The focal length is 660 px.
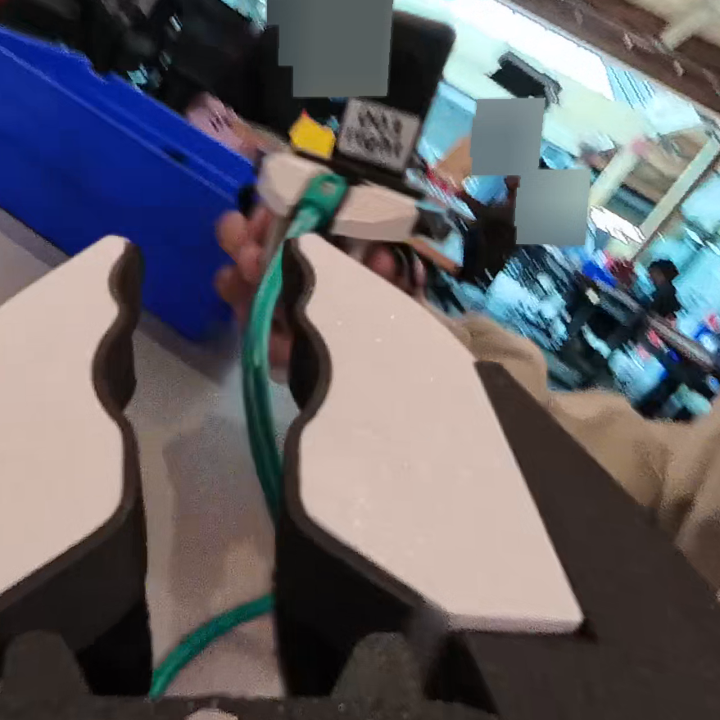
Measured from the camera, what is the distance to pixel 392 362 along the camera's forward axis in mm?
96

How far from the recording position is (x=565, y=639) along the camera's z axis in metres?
0.069

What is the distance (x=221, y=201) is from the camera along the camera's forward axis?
0.398 m

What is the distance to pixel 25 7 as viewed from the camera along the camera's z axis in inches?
97.67

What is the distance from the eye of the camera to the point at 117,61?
326.6cm
